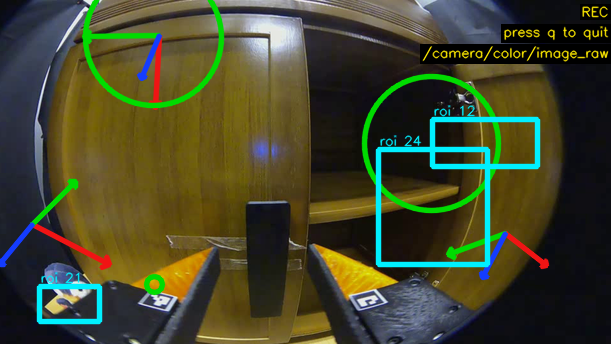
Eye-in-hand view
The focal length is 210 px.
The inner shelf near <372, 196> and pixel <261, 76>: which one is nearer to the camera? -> Looking at the inner shelf near <372, 196> and pixel <261, 76>, the camera sits closer to pixel <261, 76>.
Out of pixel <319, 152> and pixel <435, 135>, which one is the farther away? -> As for pixel <319, 152> and pixel <435, 135>, the farther away is pixel <319, 152>.
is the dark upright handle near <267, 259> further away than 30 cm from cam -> No
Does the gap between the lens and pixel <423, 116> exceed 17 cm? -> Yes
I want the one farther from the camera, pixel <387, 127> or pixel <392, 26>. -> Looking at pixel <387, 127> and pixel <392, 26>, the one further back is pixel <387, 127>.
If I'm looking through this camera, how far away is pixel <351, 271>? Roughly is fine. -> Pixel <351, 271> sits 10 cm from the camera.
